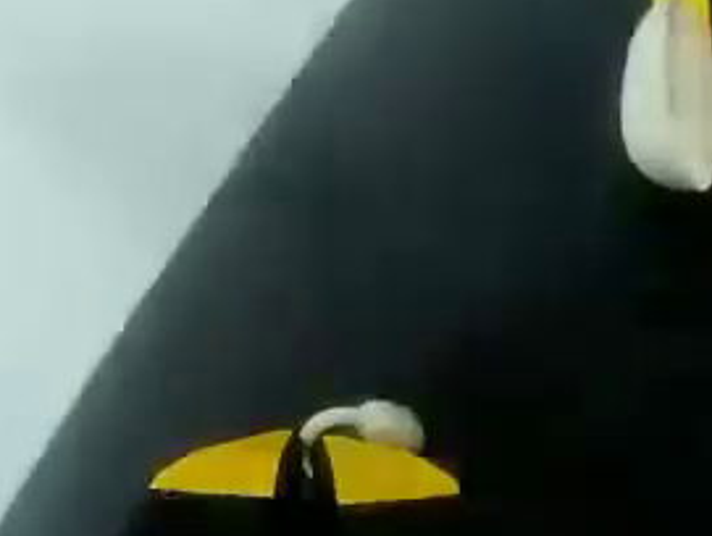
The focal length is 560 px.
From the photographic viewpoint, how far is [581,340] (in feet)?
0.480

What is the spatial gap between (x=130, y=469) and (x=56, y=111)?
1.306ft

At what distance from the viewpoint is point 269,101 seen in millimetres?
648

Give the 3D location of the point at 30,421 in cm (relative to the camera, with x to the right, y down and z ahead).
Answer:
(-36.1, 19.0, 53.9)

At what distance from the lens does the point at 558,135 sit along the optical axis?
20.4 centimetres

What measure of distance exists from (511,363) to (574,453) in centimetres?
4.0

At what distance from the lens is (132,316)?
22.39 inches

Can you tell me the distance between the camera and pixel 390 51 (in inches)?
16.68

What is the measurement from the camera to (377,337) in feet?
0.731

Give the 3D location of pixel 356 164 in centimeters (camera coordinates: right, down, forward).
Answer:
(0.0, -6.4, 34.1)

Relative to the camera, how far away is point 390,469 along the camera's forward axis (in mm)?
98

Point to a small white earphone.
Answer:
(363, 429)

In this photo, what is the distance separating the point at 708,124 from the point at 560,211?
7.4 cm

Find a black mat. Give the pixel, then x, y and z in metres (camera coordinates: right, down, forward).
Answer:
[555,374], at (0.056, 0.031, 0.147)

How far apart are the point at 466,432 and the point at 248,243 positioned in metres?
0.286

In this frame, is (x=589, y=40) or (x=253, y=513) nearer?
(x=253, y=513)

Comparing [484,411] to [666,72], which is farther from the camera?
[484,411]

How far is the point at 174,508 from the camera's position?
8.1cm

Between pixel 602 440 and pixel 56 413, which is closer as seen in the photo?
pixel 602 440
